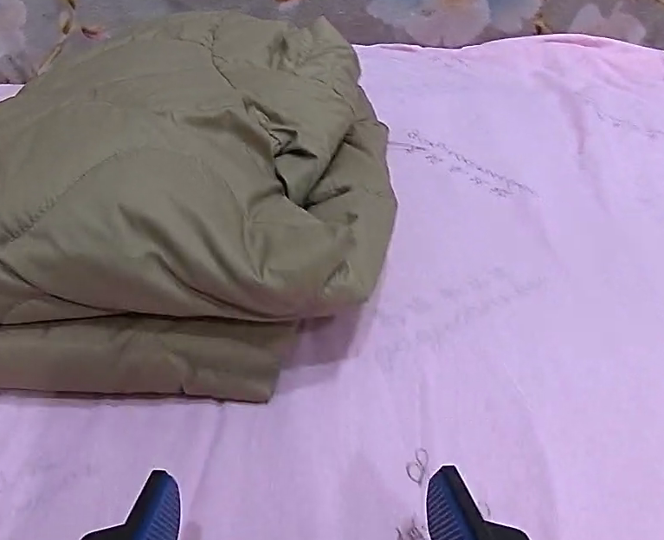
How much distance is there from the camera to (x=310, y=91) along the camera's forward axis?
0.831 ft

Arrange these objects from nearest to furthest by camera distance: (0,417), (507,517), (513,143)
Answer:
(507,517), (0,417), (513,143)

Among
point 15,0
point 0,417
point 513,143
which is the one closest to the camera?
point 0,417

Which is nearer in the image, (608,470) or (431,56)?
(608,470)

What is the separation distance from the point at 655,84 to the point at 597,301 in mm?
464

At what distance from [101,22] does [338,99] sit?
1.555ft

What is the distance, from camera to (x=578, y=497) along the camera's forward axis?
14.9 centimetres

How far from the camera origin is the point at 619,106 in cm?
47.2

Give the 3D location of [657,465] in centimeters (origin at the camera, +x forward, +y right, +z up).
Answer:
(15.5, 11.6, -6.4)

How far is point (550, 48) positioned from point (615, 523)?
57.6 centimetres

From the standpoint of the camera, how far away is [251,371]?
19.3 cm

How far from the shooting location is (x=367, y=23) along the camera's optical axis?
599 millimetres

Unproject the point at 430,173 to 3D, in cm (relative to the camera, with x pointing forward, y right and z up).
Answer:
(34.7, 6.5, 6.4)

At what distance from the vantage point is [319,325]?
226 millimetres

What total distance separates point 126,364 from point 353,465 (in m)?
0.089

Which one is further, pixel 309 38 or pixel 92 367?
pixel 309 38

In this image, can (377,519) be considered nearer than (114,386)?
Yes

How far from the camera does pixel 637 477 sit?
0.152 m

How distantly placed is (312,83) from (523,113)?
0.254m

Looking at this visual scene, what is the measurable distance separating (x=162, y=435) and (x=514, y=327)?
0.149m

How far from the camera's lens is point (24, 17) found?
0.553 m

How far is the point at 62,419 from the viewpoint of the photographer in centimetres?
18.2

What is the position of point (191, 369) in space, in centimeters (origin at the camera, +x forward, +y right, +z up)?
(18.7, -5.1, -3.5)
